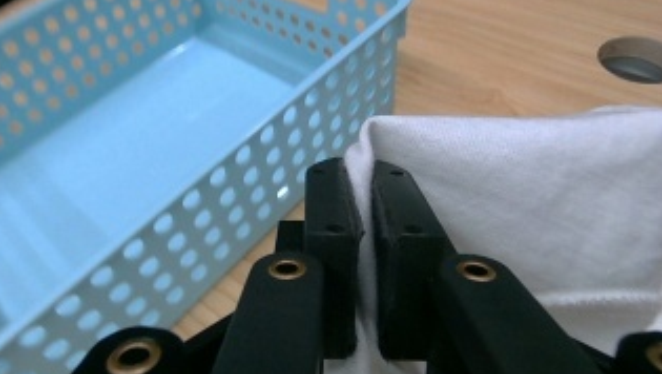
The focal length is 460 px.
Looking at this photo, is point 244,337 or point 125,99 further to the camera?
point 125,99

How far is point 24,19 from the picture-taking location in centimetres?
27.8

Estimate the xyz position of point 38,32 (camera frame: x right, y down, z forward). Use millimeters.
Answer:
(-193, -102, 288)

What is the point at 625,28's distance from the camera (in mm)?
328

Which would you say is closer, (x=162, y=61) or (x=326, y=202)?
(x=326, y=202)

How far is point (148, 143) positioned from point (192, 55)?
0.096 m

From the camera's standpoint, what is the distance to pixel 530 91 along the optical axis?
30.1cm

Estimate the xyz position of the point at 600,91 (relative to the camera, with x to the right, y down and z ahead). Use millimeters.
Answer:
(171, -61, 294)

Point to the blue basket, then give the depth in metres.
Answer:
[129, 125], 0.324 metres

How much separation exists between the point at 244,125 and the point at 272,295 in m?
0.262

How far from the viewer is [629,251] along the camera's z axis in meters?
0.148

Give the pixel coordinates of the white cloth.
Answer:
[543,219]

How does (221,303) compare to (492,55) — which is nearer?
(221,303)

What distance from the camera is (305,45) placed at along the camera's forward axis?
32.3 cm

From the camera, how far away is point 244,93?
33.4 centimetres

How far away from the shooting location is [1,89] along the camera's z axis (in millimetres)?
287

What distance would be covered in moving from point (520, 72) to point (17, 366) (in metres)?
0.318

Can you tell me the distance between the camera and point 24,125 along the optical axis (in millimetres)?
309

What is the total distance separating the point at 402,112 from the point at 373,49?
7.3 cm
